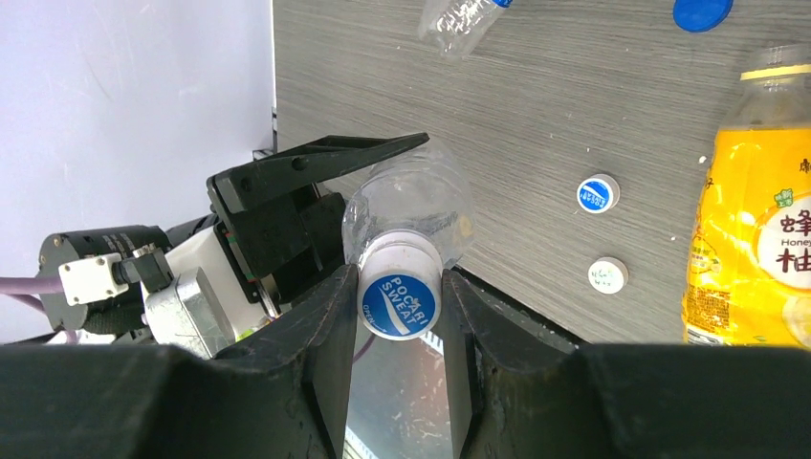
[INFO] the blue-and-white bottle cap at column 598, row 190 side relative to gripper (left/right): Right.
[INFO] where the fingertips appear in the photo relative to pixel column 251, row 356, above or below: Above.
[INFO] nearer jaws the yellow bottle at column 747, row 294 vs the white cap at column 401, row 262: The white cap.
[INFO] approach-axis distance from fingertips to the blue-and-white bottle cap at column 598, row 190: 15.4 centimeters.
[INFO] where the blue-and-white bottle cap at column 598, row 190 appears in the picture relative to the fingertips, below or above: Above.
